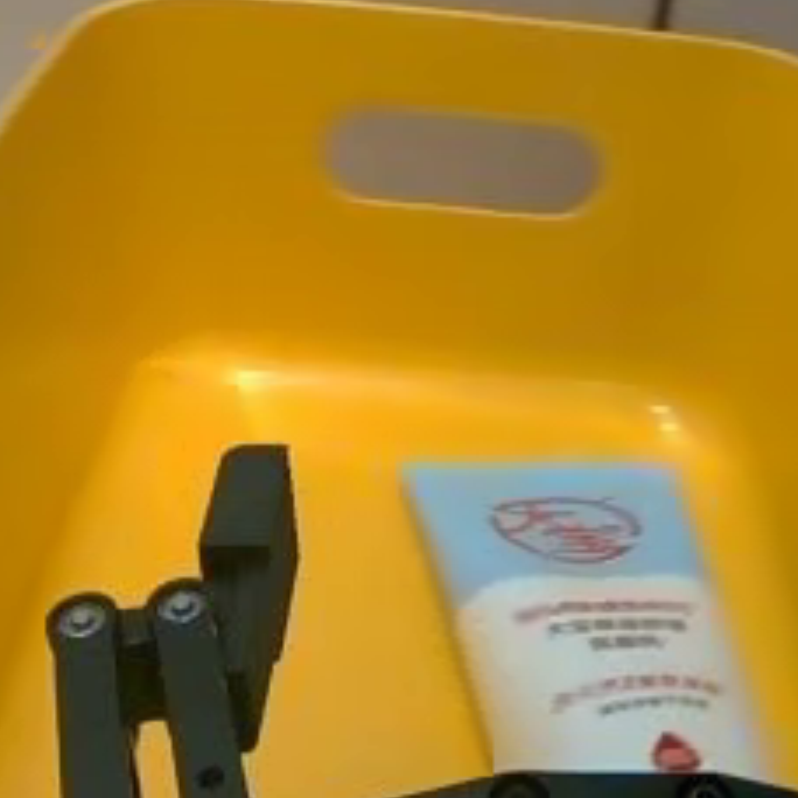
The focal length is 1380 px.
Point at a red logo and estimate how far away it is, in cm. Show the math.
Pixel: (558, 530)
Edges: (498, 532), (638, 532)
Apparent size = 638 − 498 = 140 px
Actual size ≈ 3.6 cm
Depth = focal length × actual size ÷ apparent size = 1380 × 3.6 ÷ 140 = 35.5 cm
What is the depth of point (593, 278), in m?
0.399
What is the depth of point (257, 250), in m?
0.394
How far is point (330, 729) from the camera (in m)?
0.316
